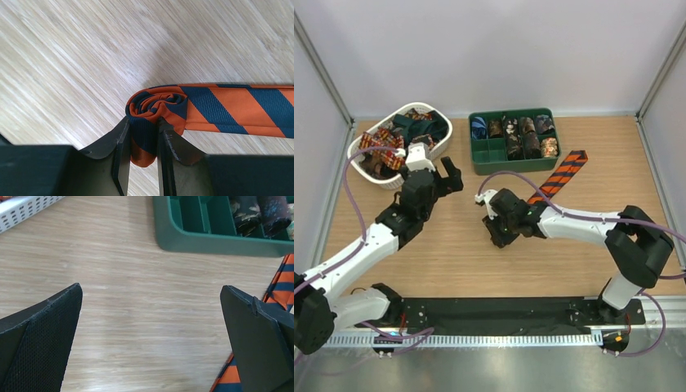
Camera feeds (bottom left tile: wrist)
Relative to the end effector, the green compartment tray near (x=216, y=245) falls on the right.
Measured from the fingertips, the white slotted basket near (x=46, y=198) is 0.241 m away.
The axial distance from the jaws to the green compartment tray near (x=216, y=245) is 0.177 m.
